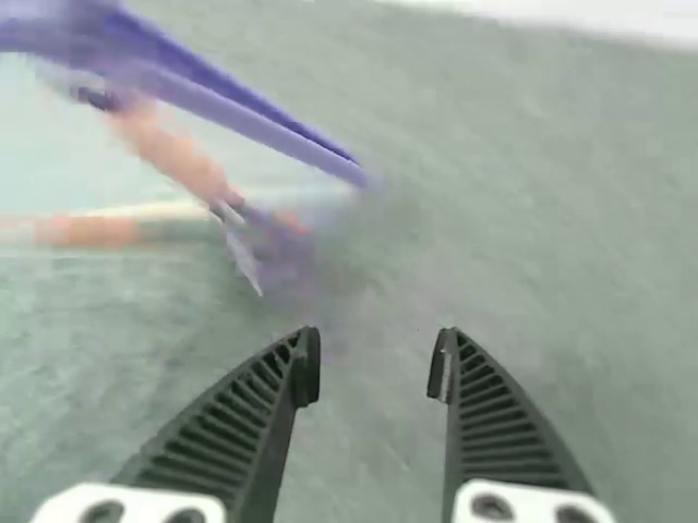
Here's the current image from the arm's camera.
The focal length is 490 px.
the tag @ (249, 233) vs pixel (453, 63) nearer:
tag @ (249, 233)
pixel (96, 181) camera range (metres):
0.366
lens-to-pixel (640, 209) distance (metres):
0.341
